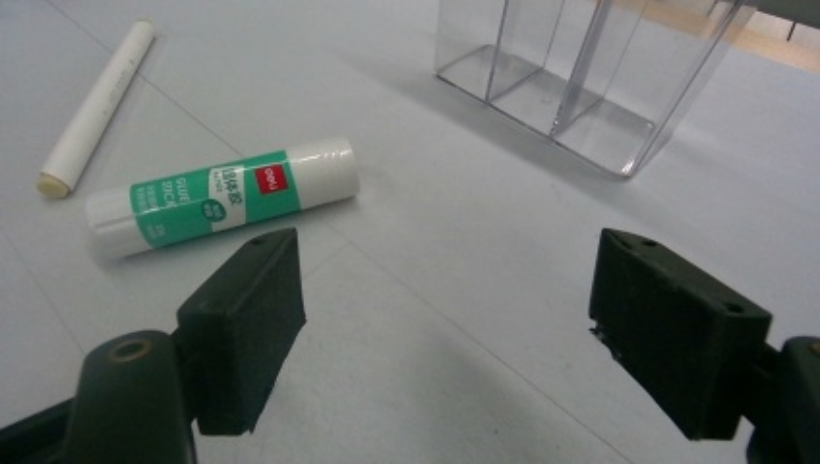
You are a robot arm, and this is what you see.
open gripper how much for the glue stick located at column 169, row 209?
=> 0.9 inches
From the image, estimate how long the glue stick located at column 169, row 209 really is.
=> 3.8 inches
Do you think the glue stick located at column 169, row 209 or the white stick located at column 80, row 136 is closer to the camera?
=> the glue stick
